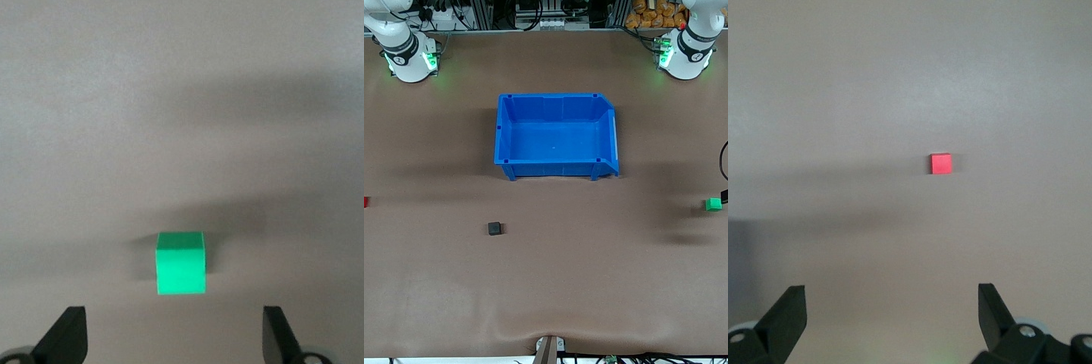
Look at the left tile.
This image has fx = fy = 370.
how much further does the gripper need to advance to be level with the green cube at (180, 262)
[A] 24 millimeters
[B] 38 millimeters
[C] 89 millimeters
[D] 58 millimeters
C
